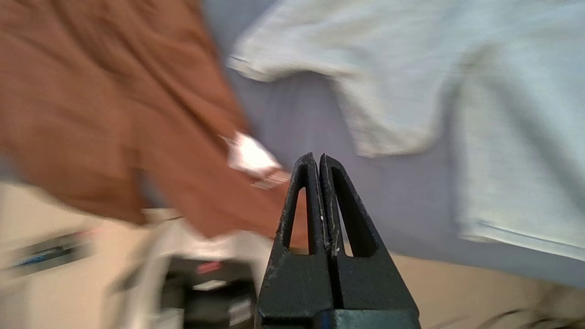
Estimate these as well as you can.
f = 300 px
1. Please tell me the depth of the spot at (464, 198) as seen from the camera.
About 38.9 centimetres.
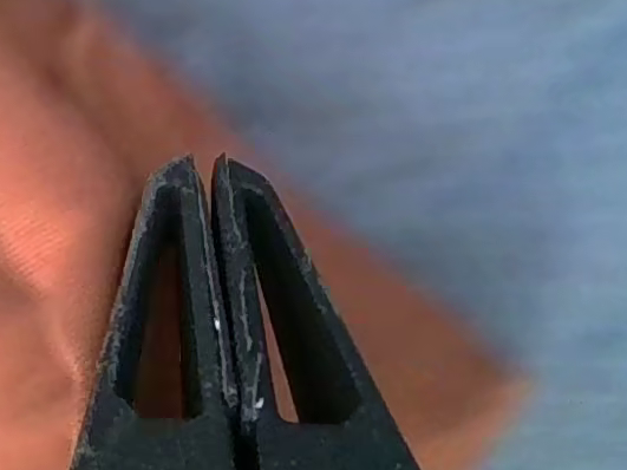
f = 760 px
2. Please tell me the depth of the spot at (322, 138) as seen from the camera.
About 17.0 centimetres.
